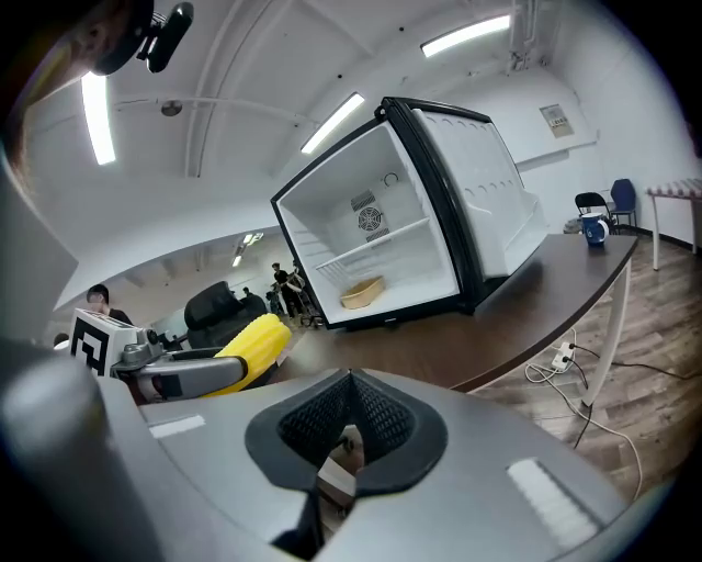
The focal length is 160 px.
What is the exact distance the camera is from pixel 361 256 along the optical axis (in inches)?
25.17

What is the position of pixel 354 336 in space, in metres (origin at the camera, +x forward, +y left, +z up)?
(0.482, -0.010, -0.163)

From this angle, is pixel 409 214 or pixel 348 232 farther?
pixel 348 232

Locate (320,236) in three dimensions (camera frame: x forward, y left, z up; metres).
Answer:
(0.601, 0.114, 0.169)

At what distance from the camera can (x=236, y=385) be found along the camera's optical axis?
127mm

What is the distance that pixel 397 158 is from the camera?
0.443 meters

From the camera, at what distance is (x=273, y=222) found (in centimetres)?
311.4

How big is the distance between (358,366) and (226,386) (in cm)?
27.7

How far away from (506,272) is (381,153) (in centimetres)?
43.0

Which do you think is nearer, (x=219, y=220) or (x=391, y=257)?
(x=391, y=257)

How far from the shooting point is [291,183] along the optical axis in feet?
1.426

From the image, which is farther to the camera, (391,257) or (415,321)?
(391,257)

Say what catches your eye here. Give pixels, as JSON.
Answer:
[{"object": "open mini fridge", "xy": [384, 242]}, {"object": "tan bowl", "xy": [362, 291]}]

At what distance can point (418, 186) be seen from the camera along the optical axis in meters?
0.314

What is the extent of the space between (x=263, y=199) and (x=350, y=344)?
3.697 meters

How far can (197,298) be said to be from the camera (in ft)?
2.288

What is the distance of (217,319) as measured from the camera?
686 millimetres

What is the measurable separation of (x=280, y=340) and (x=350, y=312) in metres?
0.368
